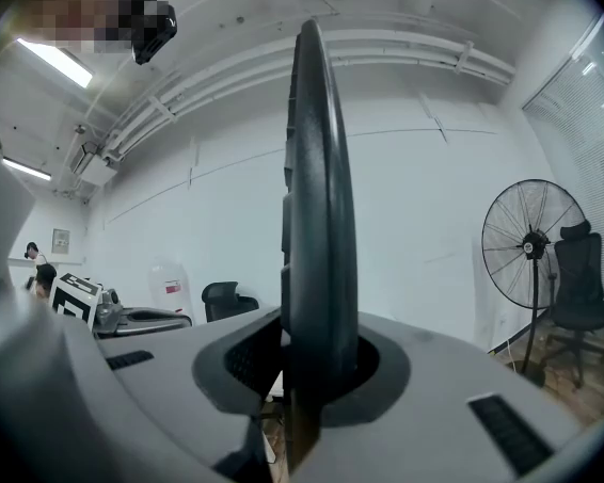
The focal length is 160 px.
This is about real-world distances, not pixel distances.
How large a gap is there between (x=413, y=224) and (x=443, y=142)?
22.1cm

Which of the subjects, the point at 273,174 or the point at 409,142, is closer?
the point at 409,142

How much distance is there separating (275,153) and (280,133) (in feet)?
0.234

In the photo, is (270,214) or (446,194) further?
(270,214)

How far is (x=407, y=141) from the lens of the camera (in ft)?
1.036

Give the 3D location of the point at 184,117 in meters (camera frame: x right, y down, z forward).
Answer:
(-0.658, -0.675, 0.627)

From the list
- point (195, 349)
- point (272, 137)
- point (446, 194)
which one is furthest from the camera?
point (272, 137)

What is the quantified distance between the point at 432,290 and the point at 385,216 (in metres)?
0.219

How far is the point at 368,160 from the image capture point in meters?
0.372

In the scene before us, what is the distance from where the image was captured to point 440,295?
314 mm

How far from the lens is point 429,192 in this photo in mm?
309

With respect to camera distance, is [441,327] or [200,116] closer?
[441,327]

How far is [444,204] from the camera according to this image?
294 mm

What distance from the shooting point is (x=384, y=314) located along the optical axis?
389mm

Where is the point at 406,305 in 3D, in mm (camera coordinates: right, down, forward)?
(266, 168, 360)

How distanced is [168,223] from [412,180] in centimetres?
95.0

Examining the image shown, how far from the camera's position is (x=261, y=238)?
505mm

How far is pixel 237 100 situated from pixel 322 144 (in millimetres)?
769

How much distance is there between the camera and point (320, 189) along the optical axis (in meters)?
0.070

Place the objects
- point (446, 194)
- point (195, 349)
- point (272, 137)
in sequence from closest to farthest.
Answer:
point (195, 349) < point (446, 194) < point (272, 137)

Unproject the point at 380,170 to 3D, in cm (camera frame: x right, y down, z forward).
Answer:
(19.9, -17.9, 36.0)

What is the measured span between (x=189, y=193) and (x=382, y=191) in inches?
28.59

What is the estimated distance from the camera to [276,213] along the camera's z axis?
48.7cm
